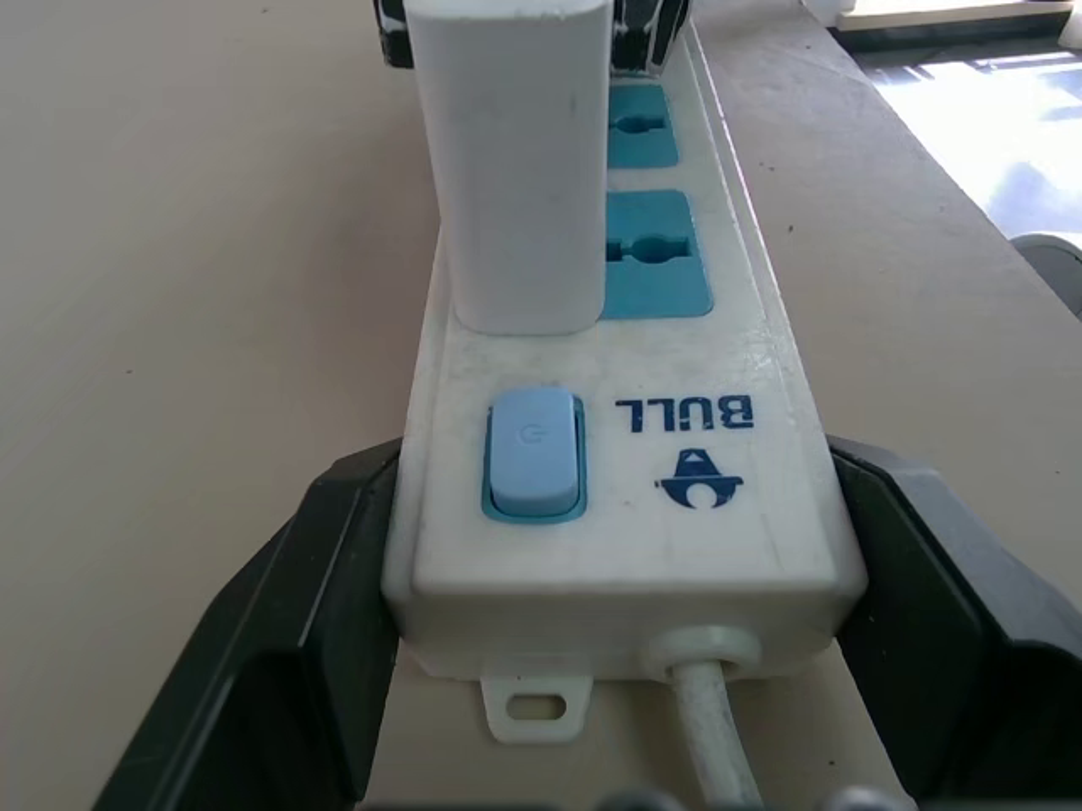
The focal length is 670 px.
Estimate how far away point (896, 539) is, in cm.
7.2
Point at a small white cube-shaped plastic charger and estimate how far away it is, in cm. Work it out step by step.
Position in the image: (509, 171)
Edges: (431, 168), (606, 168)
Apparent size = 606 − 431 = 175 px
True size ≈ 2.3 cm
Distance from the camera = focal length × true size / apparent size = 670 × 2.3 / 175 = 8.8 cm
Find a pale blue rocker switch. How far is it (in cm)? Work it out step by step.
Position in the image: (533, 450)
Edges: (489, 452), (577, 452)
Apparent size = 577 − 489 = 88 px
True size ≈ 1.1 cm
Distance from the camera = focal length × true size / apparent size = 670 × 1.1 / 88 = 8.4 cm
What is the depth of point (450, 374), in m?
0.099
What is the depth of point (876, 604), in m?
0.075
